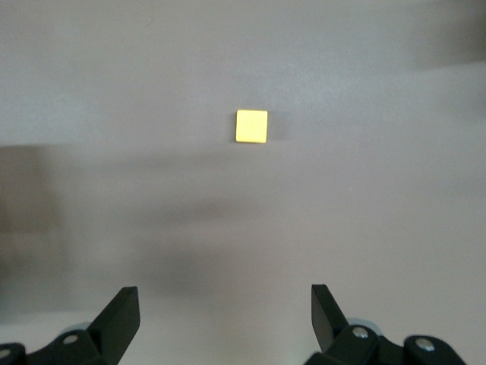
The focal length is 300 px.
How far should the jaws open to grab the yellow block?
A: 5.0 centimeters
B: 7.9 centimeters

A

What's the distance to the yellow block from the camera position?
A: 48.5 centimeters
B: 91.1 centimeters

A

